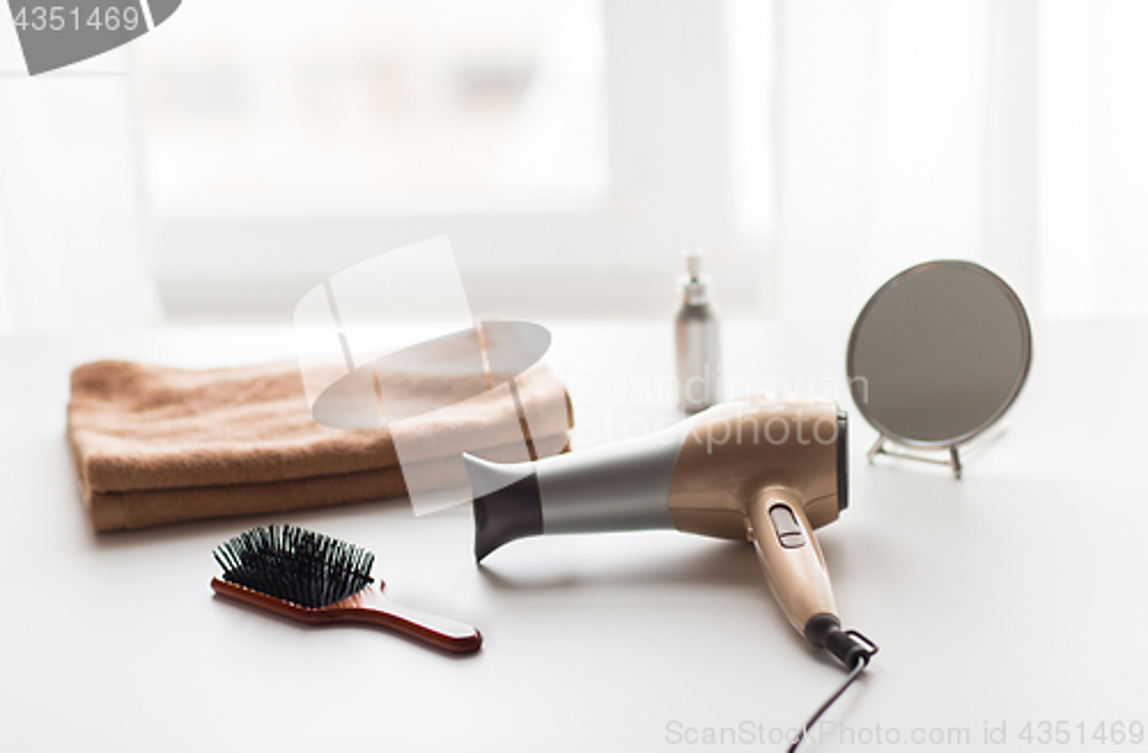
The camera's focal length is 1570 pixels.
Question: Need the clear bottle's length.
[1] 2 in [2] 5 in [3] 1 in
Answer: 2

Question: Would you mind estimating how wide the hair brush at (324, 586) is?
[1] 2 in [2] 4 in
Answer: 1

Question: Tell me the width of the hair dryer barrel in the real world.
[1] 3 in [2] 2 in
Answer: 2

Question: Sanity check: how long is the brown towel at (253, 444) really?
[1] 14 in [2] 21 in
Answer: 1

